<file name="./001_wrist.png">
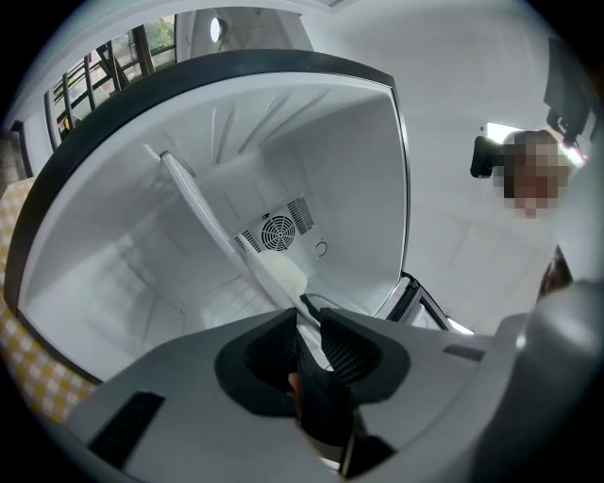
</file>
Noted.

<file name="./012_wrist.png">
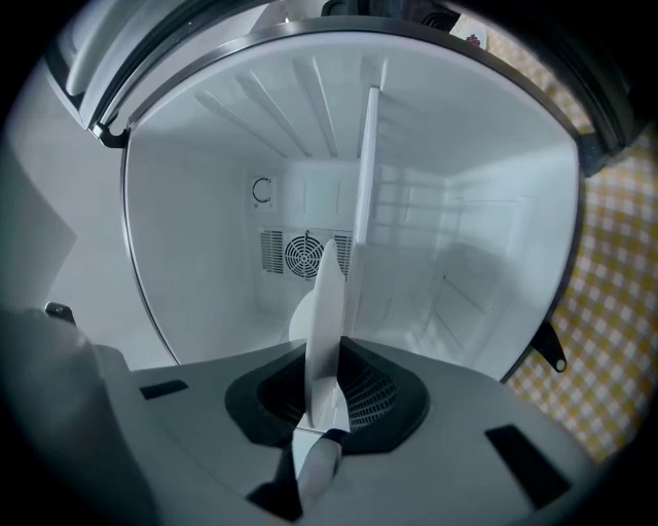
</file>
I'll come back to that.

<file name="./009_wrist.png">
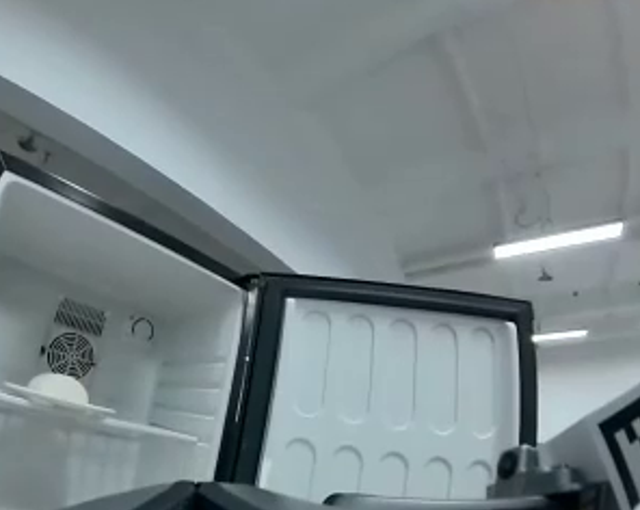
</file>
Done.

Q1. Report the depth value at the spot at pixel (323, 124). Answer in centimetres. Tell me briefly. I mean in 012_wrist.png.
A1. 12.6 cm or so.

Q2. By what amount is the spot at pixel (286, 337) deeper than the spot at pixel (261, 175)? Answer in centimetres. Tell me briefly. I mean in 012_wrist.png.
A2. By about 5.5 cm.

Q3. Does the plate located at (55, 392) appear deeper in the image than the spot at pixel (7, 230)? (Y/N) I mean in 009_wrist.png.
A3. N

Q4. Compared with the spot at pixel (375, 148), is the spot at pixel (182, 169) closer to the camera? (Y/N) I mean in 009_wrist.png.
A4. Y

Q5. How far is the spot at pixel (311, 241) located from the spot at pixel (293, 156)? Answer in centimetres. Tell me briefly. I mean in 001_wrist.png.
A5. 21.6 cm

